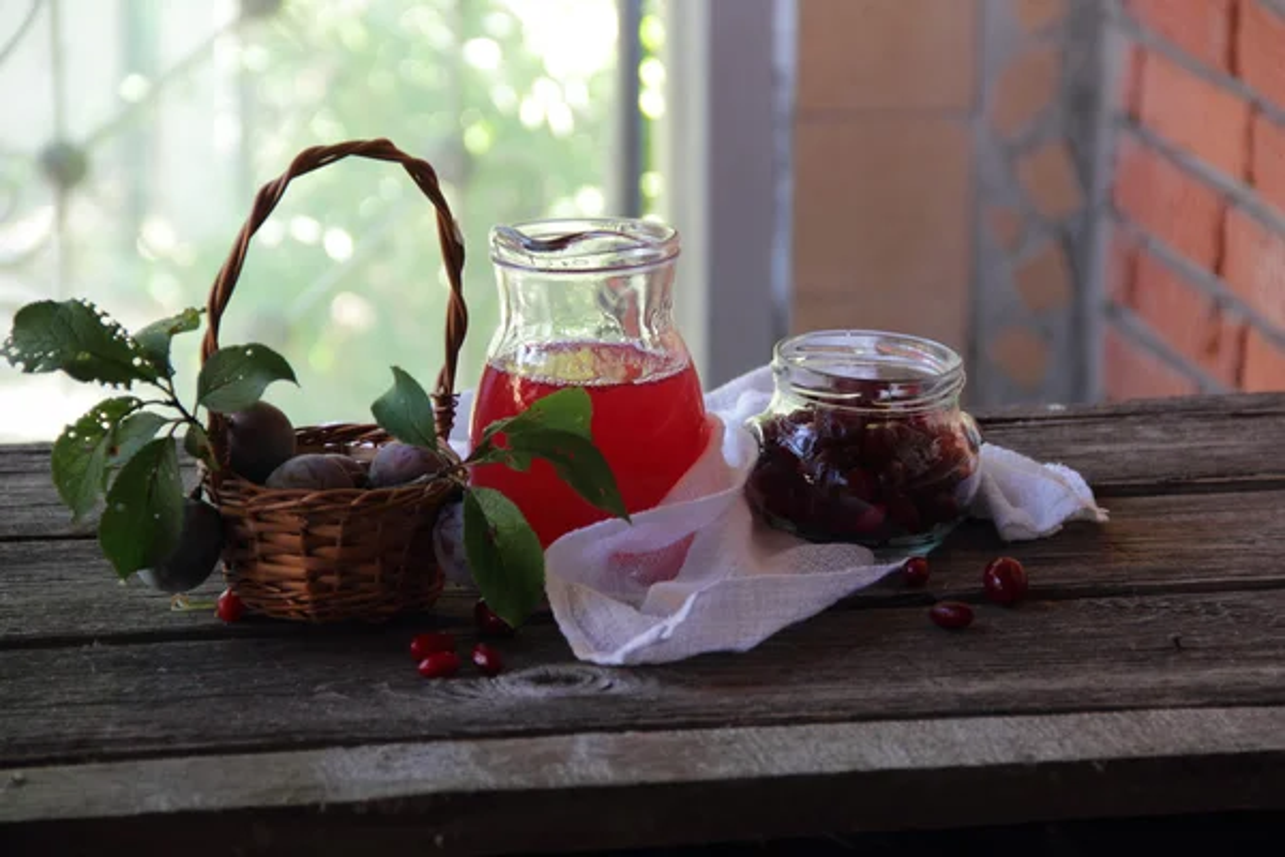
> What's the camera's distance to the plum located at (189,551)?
It's about 1.328m away.
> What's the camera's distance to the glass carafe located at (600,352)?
It's about 1.413m away.
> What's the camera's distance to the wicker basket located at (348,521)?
It's about 1.325m away.
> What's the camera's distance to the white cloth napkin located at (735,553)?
It's about 1.392m away.
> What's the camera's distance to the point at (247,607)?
It's about 1.379m away.
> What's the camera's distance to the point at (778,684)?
It's about 1.299m away.
